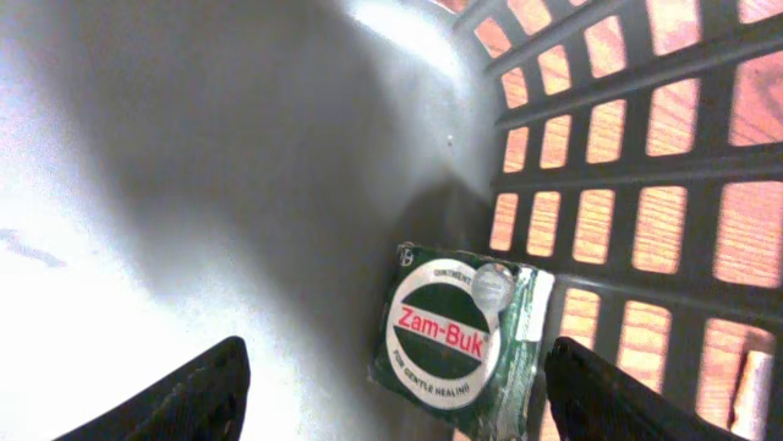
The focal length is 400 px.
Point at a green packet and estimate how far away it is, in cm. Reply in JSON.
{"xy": [455, 359], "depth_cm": 15.0}
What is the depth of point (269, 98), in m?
0.17
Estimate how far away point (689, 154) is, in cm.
11.8
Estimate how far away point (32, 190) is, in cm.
14.2
